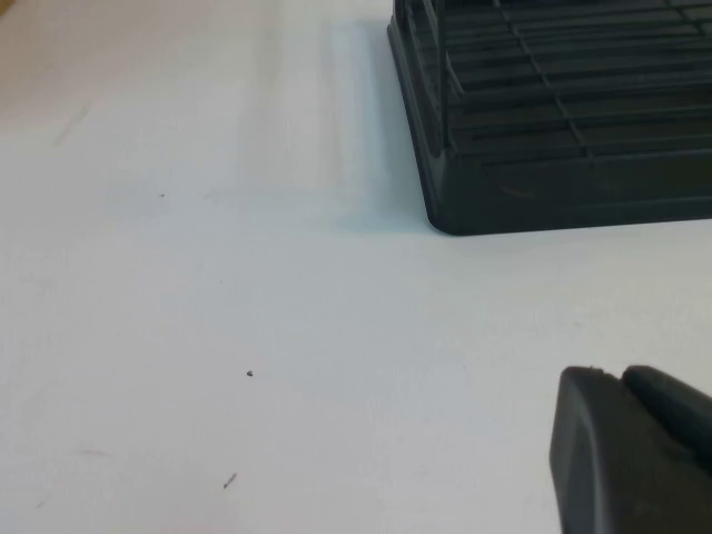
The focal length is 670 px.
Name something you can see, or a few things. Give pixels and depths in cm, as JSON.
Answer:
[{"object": "table", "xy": [224, 334], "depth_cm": 33.3}]

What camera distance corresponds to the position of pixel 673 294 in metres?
0.33

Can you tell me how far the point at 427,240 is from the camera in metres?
0.37

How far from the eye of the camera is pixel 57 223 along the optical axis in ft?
1.36

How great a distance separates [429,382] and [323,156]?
0.642ft

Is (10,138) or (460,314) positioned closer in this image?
(460,314)

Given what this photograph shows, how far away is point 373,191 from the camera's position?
0.41 meters

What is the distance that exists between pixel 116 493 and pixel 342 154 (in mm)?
253

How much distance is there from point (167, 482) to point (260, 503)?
0.04 meters

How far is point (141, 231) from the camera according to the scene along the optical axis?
399 mm

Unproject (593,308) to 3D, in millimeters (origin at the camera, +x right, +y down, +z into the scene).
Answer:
(112, 17, 325)

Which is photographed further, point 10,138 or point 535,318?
point 10,138

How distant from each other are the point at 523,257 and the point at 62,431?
0.772 ft

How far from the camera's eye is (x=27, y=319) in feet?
1.16

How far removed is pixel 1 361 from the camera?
1.093 ft

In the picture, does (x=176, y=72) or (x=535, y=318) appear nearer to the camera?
(x=535, y=318)

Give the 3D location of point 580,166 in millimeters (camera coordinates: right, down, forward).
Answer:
(116, -56, 355)

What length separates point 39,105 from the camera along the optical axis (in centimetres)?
53.4
